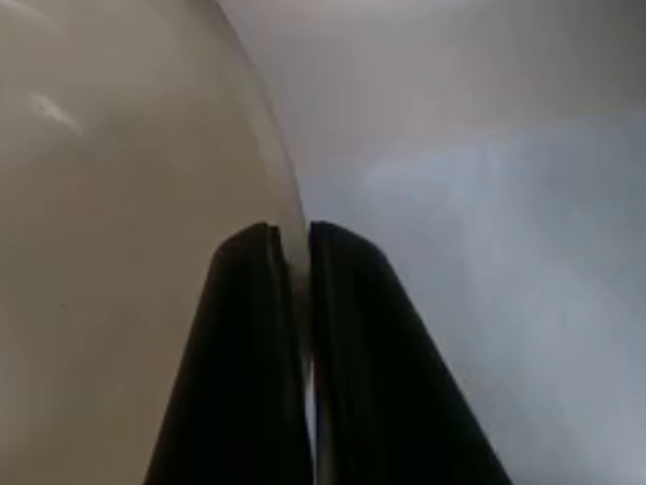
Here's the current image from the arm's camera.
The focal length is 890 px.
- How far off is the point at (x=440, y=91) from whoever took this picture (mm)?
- 534 millimetres
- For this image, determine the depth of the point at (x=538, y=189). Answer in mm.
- 652 millimetres
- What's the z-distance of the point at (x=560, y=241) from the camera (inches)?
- 25.5 inches
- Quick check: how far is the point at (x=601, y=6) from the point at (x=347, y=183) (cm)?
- 22.3 centimetres
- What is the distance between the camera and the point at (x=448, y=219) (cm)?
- 66.0 centimetres
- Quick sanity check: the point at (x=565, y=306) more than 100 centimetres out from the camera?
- No
